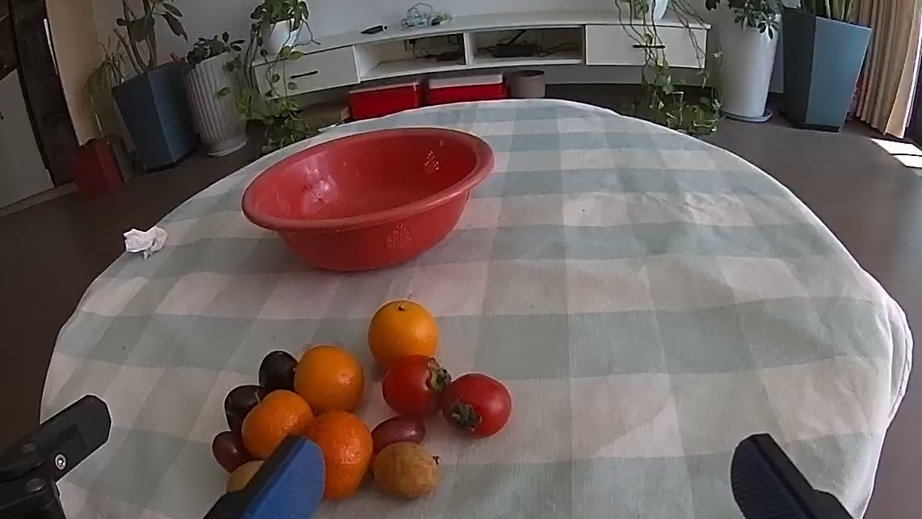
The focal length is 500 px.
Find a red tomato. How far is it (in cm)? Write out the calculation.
Location: (477, 401)
Endpoints: (444, 405), (511, 405)
Size in the image = 511 - 444 = 67 px
Physical size ≈ 3.1 cm
Distance from the camera = focal length * physical size / size in the image = 500 * 3.1 / 67 = 23.1 cm
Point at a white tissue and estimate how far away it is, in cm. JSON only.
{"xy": [149, 241], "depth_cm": 38.7}
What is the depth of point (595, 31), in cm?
179.4
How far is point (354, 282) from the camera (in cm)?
34.0
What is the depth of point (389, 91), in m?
2.090
